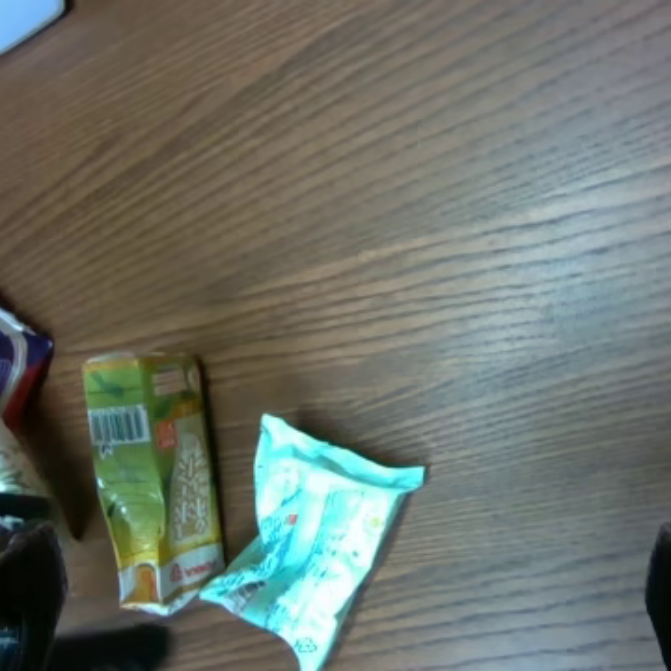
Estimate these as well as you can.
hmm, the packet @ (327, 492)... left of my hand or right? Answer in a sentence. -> In this image, the packet @ (327, 492) sits on the gripper's left.
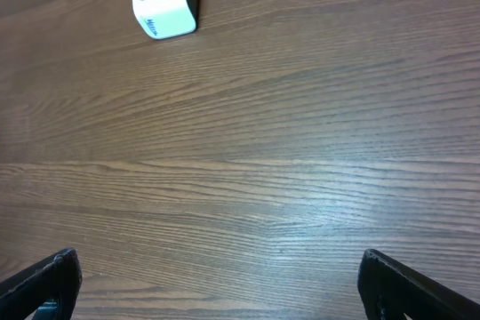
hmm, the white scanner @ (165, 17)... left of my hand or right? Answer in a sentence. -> In this image, the white scanner @ (165, 17) sits on the gripper's left.
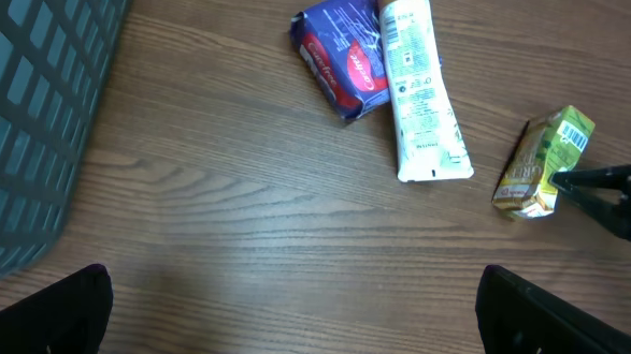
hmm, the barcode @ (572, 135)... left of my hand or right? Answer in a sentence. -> In this image, the barcode @ (572, 135) sits on the gripper's right.
